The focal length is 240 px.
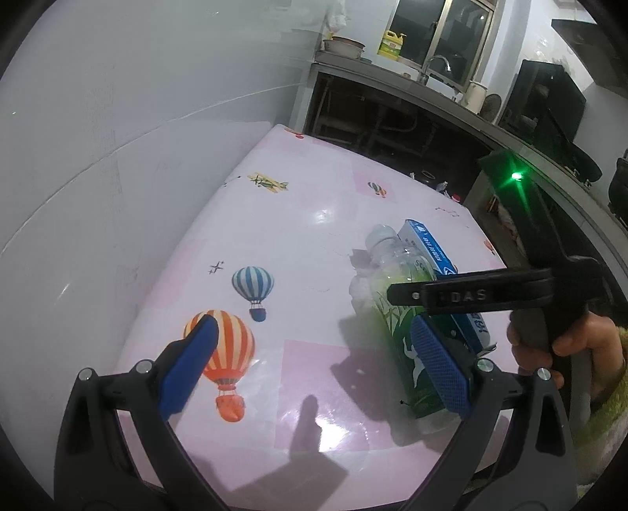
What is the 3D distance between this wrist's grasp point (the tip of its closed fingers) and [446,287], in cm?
8.6

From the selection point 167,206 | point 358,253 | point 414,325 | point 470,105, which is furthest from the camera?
point 470,105

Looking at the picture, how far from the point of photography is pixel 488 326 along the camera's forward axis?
10.63 inches

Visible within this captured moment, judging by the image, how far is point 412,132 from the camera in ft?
4.307

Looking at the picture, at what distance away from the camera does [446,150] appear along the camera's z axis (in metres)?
1.354

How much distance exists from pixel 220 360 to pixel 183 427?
0.215ft

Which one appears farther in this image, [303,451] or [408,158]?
[408,158]

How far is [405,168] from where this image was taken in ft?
4.654

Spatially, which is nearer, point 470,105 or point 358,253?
point 358,253

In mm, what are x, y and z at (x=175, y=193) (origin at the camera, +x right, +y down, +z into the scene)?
(-171, -69, 255)

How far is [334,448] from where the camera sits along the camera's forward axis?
13.6 centimetres

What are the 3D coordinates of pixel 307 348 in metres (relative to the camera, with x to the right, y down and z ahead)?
(-0.006, 0.085, 0.198)

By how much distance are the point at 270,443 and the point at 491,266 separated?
1.574ft

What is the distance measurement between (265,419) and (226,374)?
0.046 metres

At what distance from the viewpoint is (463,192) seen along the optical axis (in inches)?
47.58

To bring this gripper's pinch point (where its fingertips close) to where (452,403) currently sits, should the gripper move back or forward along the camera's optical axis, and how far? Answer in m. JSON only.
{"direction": "back", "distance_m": 0.067}

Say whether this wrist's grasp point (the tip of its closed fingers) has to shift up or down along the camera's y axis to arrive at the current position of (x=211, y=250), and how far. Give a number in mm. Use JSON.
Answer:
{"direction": "up", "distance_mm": 34}

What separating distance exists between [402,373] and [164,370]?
204mm

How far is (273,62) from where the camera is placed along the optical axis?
16.78 inches

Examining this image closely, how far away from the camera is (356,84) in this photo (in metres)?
1.041

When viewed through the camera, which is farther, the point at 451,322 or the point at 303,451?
the point at 451,322

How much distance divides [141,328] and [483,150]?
170.4cm

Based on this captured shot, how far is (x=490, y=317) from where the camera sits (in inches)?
11.25

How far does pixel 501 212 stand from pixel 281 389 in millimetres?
1261

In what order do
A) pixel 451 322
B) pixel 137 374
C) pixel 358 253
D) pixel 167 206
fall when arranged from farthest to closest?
pixel 358 253 → pixel 167 206 → pixel 451 322 → pixel 137 374

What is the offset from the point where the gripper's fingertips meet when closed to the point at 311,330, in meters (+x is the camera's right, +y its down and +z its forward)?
(-0.003, 0.038, 0.082)

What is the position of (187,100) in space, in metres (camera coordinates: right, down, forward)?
(-0.143, -0.168, 0.205)
